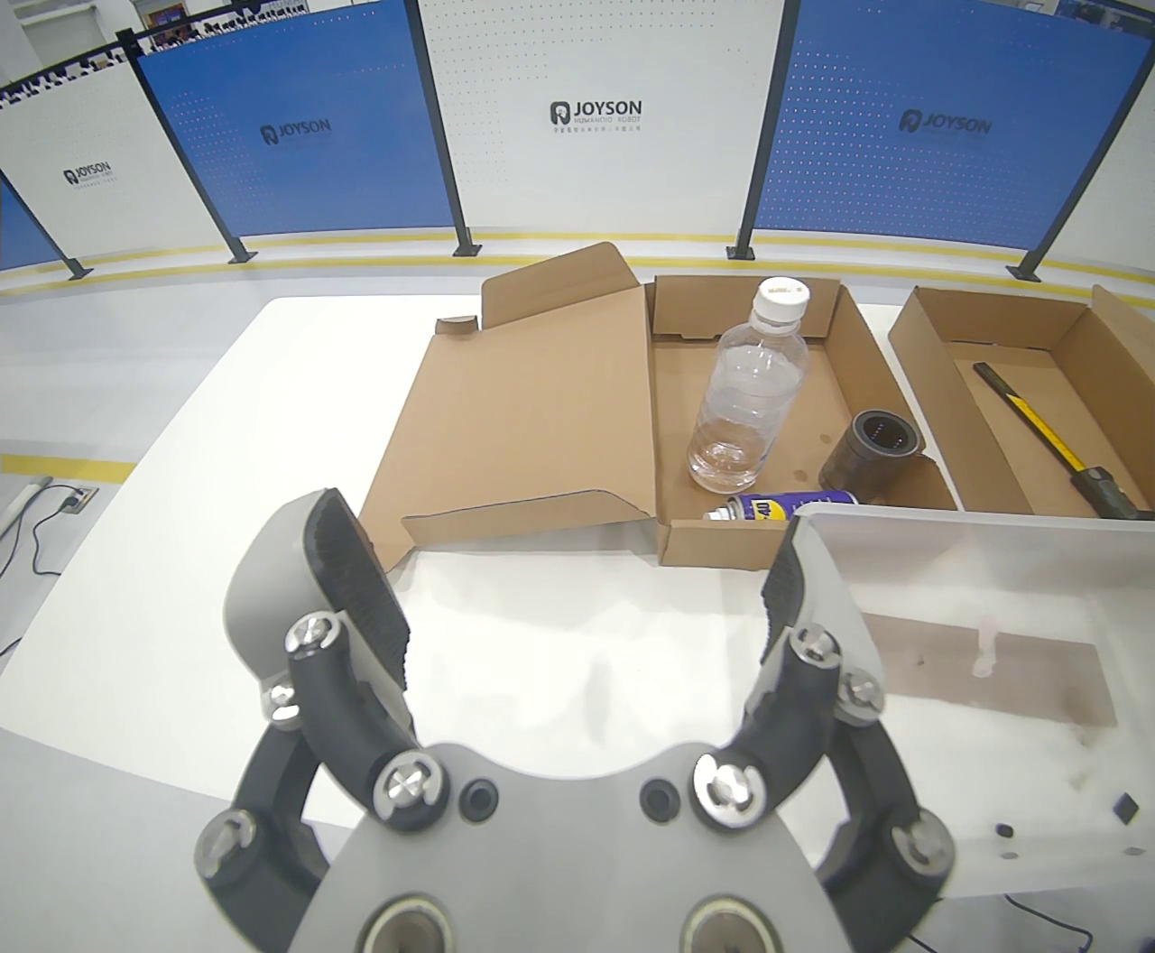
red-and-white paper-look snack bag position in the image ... Red-and-white paper-look snack bag not found.
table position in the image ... <179, 507>
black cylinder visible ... Yes.
